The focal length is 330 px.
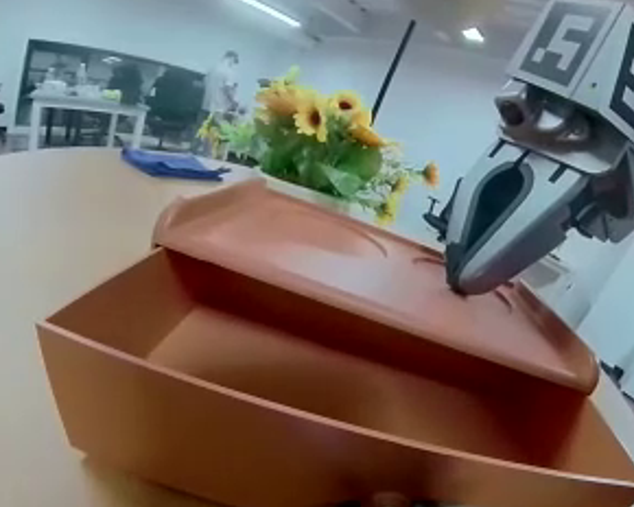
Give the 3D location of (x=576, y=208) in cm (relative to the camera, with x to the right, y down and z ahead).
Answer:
(14.0, -3.2, 15.0)

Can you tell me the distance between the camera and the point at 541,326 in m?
0.177

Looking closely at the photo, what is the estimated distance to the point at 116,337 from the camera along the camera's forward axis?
13.8 cm

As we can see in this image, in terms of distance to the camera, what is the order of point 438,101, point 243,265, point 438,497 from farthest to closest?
point 438,101
point 243,265
point 438,497

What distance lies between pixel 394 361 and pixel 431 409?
39mm

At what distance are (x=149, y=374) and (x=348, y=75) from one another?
4.907 metres

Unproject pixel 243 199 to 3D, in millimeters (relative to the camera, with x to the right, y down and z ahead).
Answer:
(-47, -34, 219)

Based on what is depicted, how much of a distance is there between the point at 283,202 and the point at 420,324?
145 mm

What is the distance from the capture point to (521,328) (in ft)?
0.537

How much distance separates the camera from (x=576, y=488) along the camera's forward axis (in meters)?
0.076

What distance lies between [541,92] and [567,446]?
20.7 centimetres

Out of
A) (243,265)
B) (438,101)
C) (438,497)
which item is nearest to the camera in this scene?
(438,497)

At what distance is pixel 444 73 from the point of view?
3.583 m

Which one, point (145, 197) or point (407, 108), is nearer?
point (145, 197)

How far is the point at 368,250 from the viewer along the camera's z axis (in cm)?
19.4

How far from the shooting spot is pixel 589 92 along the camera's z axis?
0.438ft

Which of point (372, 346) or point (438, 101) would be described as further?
point (438, 101)

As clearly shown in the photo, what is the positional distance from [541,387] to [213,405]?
0.594ft

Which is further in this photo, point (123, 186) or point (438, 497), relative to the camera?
point (123, 186)

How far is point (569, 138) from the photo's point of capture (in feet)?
0.501

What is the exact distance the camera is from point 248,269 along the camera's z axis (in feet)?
0.483

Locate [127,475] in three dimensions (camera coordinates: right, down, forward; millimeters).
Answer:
(-76, 78, 103)

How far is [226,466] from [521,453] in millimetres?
150
